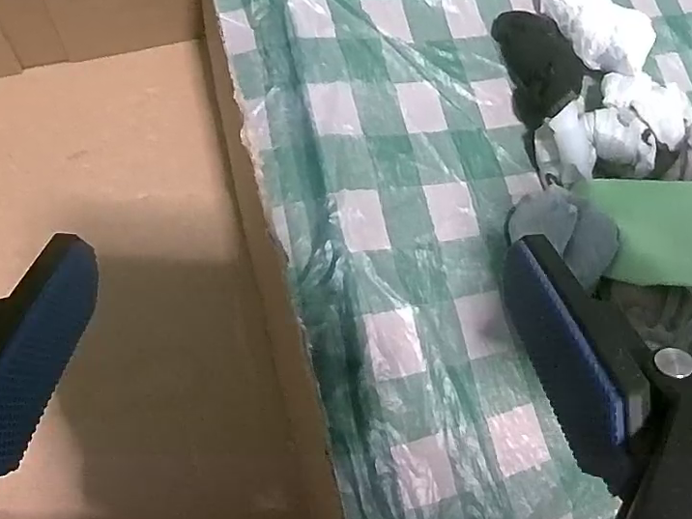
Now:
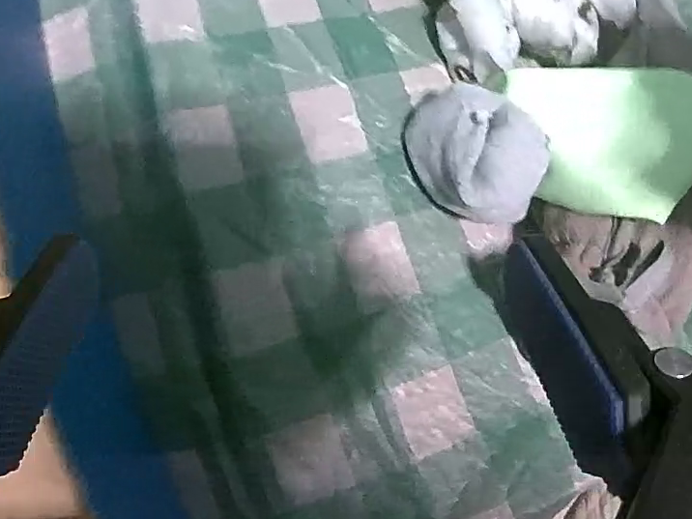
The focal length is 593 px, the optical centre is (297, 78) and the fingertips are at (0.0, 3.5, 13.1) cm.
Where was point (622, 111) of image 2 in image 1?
[671, 212]
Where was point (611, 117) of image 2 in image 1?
[662, 216]
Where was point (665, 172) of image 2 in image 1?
out of view
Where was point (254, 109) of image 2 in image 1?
[398, 196]
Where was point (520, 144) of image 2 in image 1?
[598, 232]
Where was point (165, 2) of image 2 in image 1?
[332, 104]
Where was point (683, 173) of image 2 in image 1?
out of view
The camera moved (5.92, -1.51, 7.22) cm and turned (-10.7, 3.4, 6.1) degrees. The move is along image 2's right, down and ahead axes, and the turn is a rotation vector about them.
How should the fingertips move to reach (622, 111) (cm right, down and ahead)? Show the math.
In image 1: (671, 212)
Lens distortion: too large to triangulate
Depth by eye ≈ 23.2 cm
Right of the camera ≈ 14.3 cm
Down from the camera ≈ 1.4 cm
From the fingertips = (right, down, depth) − fingertips = (14.3, 1.4, 23.2) − (0.0, 3.5, 13.1) = (14.3, -2.1, 10.1) cm
If I closed now, would that point be between the fingertips? no
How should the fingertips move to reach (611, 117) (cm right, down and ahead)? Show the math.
In image 1: (662, 216)
Lens distortion: too large to triangulate
Depth by eye ≈ 23.2 cm
Right of the camera ≈ 13.7 cm
Down from the camera ≈ 1.7 cm
From the fingertips = (right, down, depth) − fingertips = (13.7, 1.7, 23.2) − (0.0, 3.5, 13.1) = (13.7, -1.8, 10.1) cm
If I closed now, would that point be between the fingertips? no
